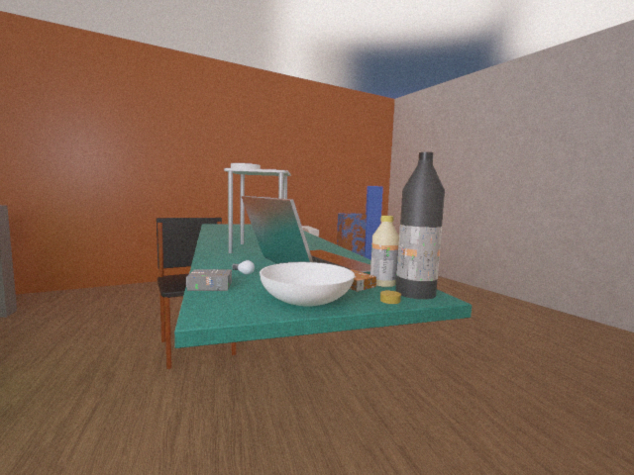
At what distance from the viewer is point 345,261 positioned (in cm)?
100.6

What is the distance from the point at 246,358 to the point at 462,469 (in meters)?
1.285

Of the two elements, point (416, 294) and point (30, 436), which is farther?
point (30, 436)

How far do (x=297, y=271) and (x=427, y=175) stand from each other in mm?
351

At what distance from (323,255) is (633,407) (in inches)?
75.30

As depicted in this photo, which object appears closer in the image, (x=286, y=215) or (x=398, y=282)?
(x=398, y=282)

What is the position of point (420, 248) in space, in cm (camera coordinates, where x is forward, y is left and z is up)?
(68.7, -21.7, -2.4)

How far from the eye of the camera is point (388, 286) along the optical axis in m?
0.791

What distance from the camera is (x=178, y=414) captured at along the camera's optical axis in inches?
60.39

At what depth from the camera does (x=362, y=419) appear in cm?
154.2

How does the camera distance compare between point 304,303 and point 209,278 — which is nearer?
point 304,303

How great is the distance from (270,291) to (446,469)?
1.189 meters

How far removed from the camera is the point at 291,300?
0.600 m

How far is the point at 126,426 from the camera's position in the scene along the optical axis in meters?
1.447

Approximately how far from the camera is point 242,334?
21.24 inches

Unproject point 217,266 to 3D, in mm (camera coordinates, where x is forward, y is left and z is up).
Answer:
(937, 284, -83)

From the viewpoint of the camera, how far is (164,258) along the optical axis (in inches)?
85.98
